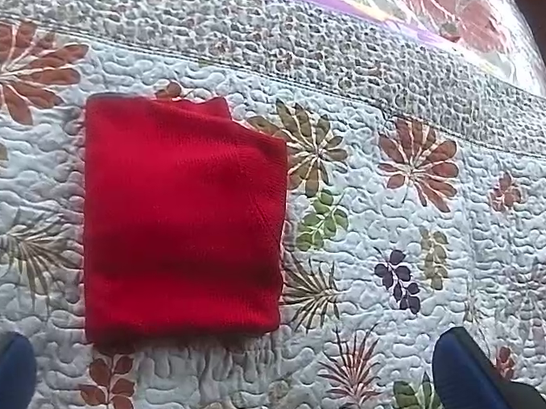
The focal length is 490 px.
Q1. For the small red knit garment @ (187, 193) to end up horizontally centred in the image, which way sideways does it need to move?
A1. Right.

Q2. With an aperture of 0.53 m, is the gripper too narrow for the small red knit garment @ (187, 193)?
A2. No.

